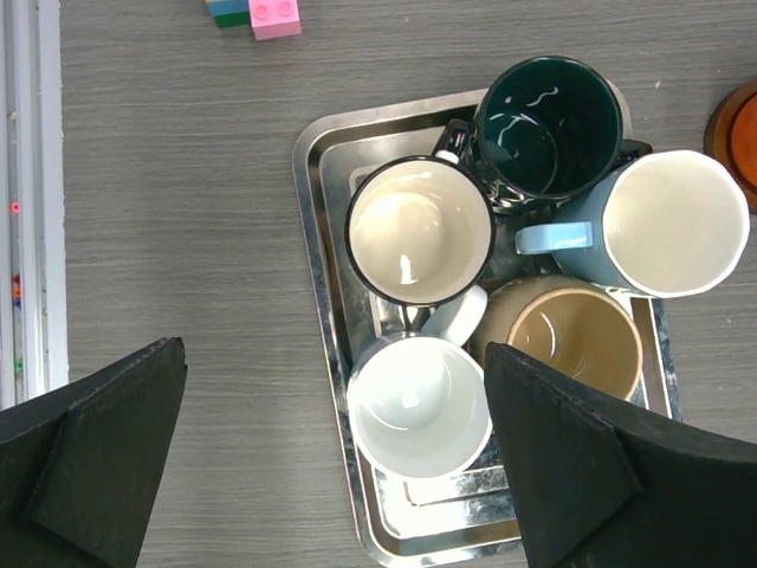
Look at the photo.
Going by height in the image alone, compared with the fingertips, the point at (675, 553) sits lower.
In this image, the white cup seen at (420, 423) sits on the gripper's right.
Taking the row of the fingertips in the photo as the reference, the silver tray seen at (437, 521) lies below it.
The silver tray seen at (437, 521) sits 12 inches from the gripper's fingertips.
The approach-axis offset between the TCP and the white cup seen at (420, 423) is 3 inches.
